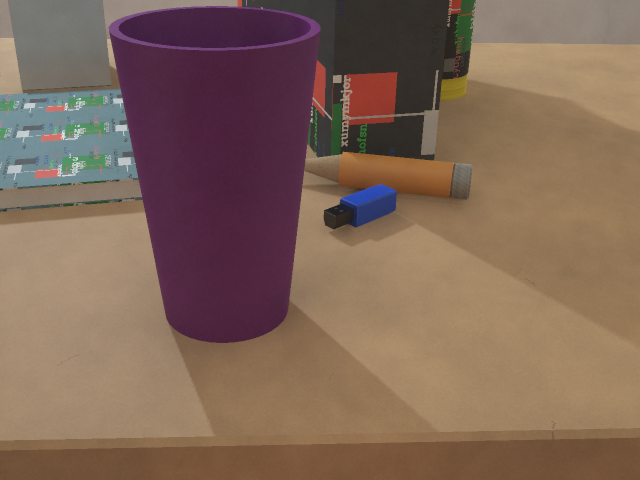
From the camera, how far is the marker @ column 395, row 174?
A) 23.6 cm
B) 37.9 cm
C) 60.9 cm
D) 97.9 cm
B
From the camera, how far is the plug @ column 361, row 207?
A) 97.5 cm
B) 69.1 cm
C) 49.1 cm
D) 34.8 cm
D
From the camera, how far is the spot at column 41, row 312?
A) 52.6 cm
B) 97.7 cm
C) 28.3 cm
C
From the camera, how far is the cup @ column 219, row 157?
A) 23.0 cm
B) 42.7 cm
A
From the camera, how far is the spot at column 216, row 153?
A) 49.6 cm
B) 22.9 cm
B
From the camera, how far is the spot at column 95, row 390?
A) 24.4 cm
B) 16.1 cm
A
